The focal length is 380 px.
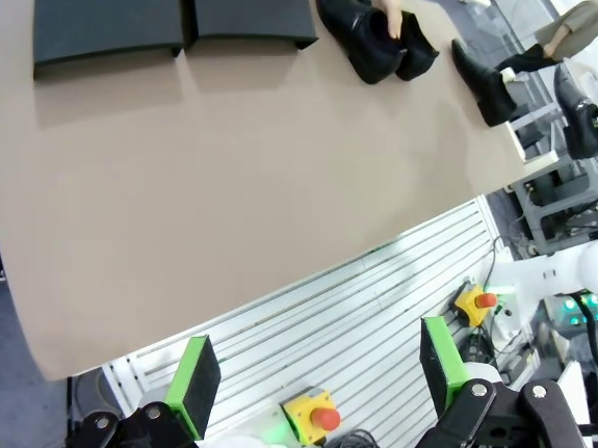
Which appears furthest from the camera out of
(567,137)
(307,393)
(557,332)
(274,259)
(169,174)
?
(557,332)

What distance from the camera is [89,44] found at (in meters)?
0.400

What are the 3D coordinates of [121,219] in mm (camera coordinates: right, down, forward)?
(-223, -6, 439)

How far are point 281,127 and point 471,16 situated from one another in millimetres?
3796

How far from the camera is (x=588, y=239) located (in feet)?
7.051

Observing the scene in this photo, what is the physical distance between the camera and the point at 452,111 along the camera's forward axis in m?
0.845

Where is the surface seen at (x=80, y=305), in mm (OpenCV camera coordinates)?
(-259, 95, 390)

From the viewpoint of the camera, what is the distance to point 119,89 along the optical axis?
474mm

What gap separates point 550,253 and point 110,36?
2.935 metres

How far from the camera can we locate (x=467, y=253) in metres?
0.940

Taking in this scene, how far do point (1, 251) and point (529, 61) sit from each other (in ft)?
9.626

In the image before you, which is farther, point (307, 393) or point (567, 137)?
point (567, 137)

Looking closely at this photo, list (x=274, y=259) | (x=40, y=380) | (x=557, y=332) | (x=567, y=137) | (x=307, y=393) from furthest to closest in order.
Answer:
(x=557, y=332) → (x=40, y=380) → (x=567, y=137) → (x=307, y=393) → (x=274, y=259)

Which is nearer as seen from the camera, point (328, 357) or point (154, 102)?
point (154, 102)

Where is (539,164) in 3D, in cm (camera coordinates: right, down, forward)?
(94.7, -23.8, 127.4)

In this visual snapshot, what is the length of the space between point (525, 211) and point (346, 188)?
2.445m

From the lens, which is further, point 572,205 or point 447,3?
point 447,3

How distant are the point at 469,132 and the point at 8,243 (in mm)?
952

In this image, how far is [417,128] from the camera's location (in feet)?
2.481

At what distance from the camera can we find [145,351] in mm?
534

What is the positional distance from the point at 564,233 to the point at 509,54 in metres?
2.180

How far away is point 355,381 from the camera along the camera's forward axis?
0.689 m

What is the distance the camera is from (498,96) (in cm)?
85.7
